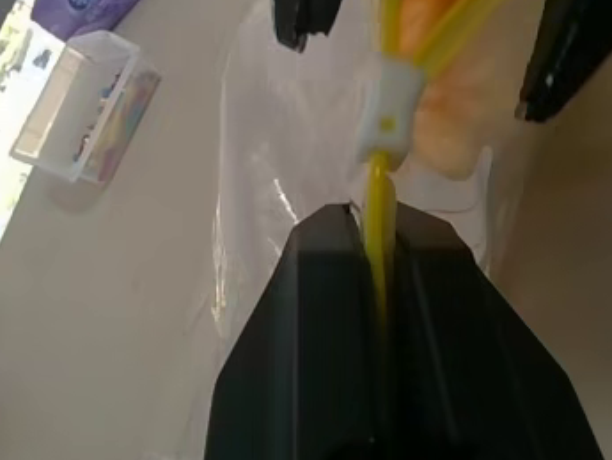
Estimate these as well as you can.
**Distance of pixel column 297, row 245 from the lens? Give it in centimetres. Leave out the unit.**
8.0

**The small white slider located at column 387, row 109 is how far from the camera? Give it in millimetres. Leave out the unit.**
89

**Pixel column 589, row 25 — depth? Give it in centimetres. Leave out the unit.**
8.1

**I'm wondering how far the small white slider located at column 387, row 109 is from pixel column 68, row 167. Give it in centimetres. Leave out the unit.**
36.0

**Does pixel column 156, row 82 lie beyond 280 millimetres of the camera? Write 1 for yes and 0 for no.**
1

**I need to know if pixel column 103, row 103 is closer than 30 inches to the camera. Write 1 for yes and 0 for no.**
1

